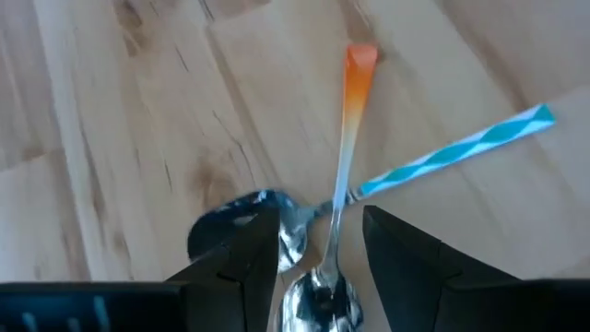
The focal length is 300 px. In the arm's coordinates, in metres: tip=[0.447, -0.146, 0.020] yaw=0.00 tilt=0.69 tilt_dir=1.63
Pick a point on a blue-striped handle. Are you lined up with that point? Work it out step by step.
Blue-striped handle: pixel (461, 151)
Going straight down, the gripper lands at: (322, 231)
Offset right in the image ≈ 0.066 m
Offset up in the image ≈ 0.036 m
Image right, in the arm's axes = (cos(yaw), sin(yaw)) = (cos(0.00), sin(0.00)) = (1.000, 0.000)
Image up, in the arm's axes = (-sin(yaw), cos(yaw)) = (0.000, 1.000)
Move = offset right × image right + offset up × image up = 0.066 × (1.000, 0.000) + 0.036 × (0.000, 1.000) = (0.066, 0.036) m
Goal = tip + move = (0.447, -0.146) + (0.066, 0.036) = (0.513, -0.110) m
Length of the move = √(0.066² + 0.036²) = 0.075 m
Lined up (within 0.02 m)? 0.075 ≥ 0.02, so no
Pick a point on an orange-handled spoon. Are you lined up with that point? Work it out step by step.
Orange-handled spoon: pixel (343, 175)
Going straight down, the gripper lands at: (322, 231)
Offset right in the image ≈ 0.011 m
Offset up in the image ≈ 0.026 m
Image right, in the arm's axes = (cos(yaw), sin(yaw)) = (cos(0.00), sin(0.00)) = (1.000, 0.000)
Image up, in the arm's axes = (-sin(yaw), cos(yaw)) = (0.000, 1.000)
Move = offset right × image right + offset up × image up = 0.011 × (1.000, 0.000) + 0.026 × (0.000, 1.000) = (0.011, 0.026) m
Goal = tip + move = (0.447, -0.146) + (0.011, 0.026) = (0.458, -0.120) m
Length of the move = √(0.011² + 0.026²) = 0.028 m
Lined up (within 0.02 m)? 0.028 ≥ 0.02, so no
